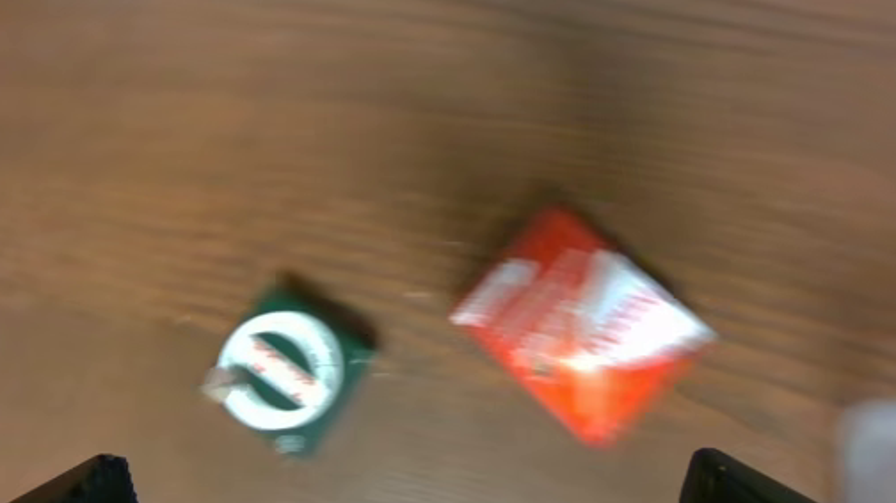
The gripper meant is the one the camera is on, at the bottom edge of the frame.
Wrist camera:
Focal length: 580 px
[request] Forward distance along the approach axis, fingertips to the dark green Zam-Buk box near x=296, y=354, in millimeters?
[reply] 165
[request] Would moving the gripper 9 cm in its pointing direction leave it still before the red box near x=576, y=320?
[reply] yep
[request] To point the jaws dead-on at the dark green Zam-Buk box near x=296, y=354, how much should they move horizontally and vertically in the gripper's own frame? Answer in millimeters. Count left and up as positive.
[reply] [47, -84]
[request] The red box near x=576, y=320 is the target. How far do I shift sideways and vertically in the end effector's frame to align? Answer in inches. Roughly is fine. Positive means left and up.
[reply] [-3, -2]
